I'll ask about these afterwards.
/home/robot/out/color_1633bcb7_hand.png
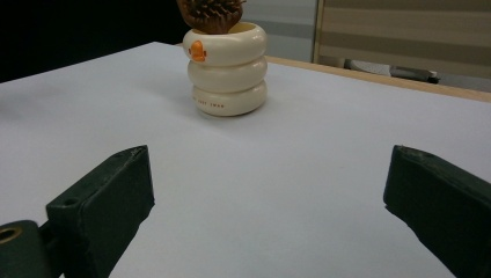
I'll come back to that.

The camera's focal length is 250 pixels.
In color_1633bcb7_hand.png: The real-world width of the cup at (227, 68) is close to 95 millimeters.
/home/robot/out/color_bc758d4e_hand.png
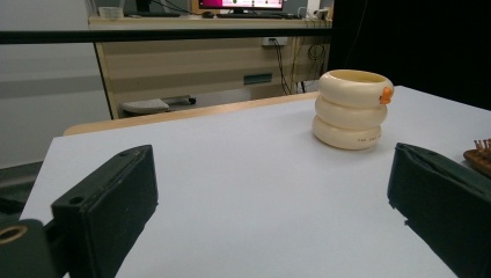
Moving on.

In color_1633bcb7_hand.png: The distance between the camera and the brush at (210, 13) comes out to 295 millimeters.
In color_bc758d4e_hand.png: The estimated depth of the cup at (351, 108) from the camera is 337 millimeters.
